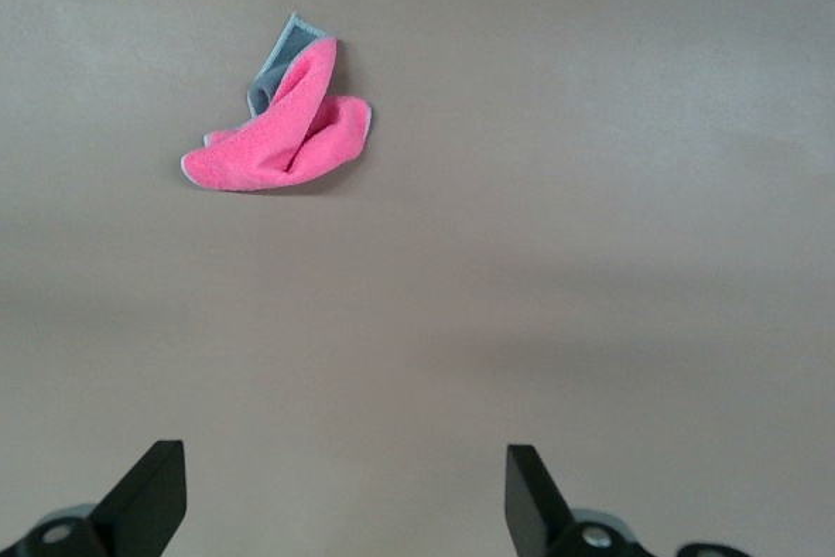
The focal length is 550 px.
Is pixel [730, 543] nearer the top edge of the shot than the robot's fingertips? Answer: no
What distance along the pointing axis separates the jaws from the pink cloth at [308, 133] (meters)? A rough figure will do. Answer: 0.37
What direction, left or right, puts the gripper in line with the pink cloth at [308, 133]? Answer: left
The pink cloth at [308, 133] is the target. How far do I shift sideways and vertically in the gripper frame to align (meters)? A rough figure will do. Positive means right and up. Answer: (-0.06, 0.13)
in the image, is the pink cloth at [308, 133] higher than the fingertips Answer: yes
